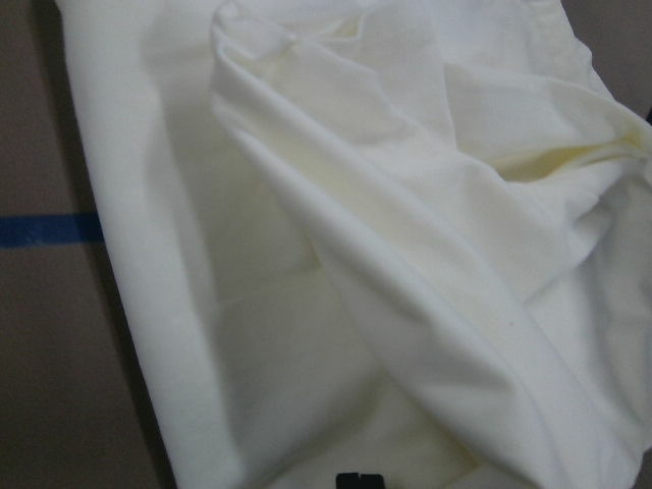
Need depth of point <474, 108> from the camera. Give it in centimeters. It's about 22.0 cm away.
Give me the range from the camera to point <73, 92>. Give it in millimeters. Somewhere near 157 mm.
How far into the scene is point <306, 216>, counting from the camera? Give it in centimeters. Roughly 15.7 cm from the viewpoint.
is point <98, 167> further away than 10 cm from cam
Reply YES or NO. YES
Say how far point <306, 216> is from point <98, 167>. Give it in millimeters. It's about 70 mm.
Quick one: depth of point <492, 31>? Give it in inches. It's roughly 10.3 in from the lens.
